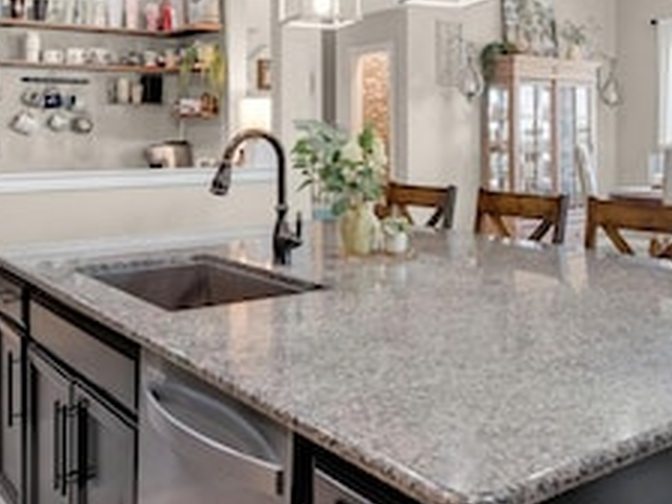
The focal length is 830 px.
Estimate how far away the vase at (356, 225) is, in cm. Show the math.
Endpoints: (359, 201), (359, 256)
Actual size ≈ 16.4 cm
Size in pixels = 256 - 201 = 55 px
Depth = focal length * actual size / size in pixels = 830 * 16.4 / 55 = 247.5 cm
